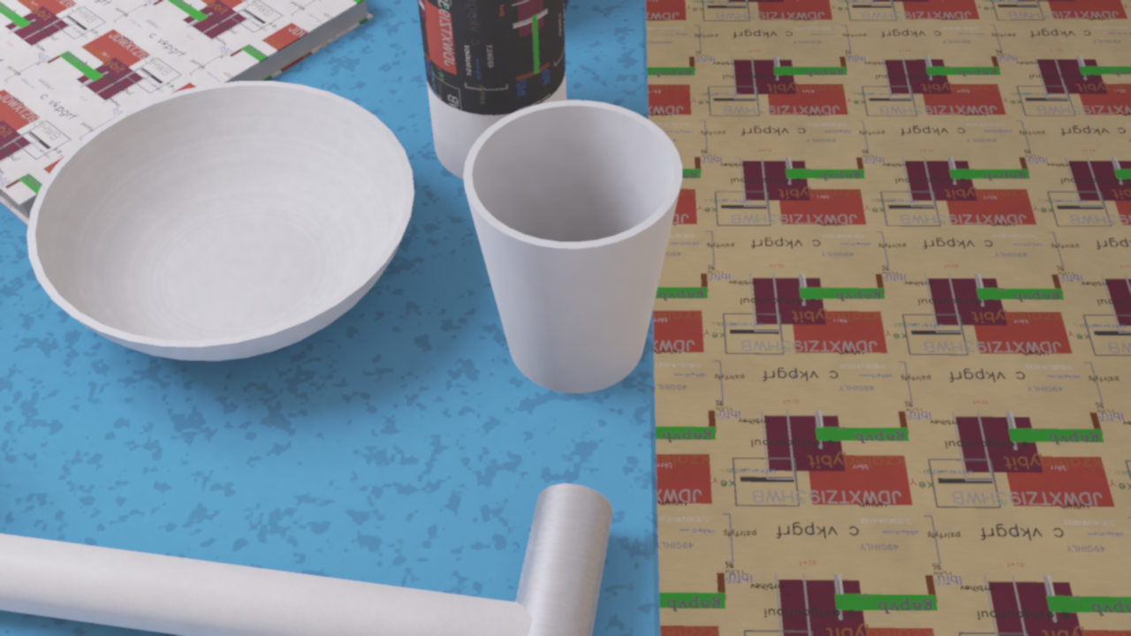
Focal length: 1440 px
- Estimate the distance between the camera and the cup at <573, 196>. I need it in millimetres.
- 553 mm
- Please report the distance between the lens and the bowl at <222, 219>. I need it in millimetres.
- 614 mm
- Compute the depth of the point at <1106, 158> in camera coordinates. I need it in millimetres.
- 1544 mm
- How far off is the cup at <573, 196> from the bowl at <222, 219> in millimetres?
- 162 mm
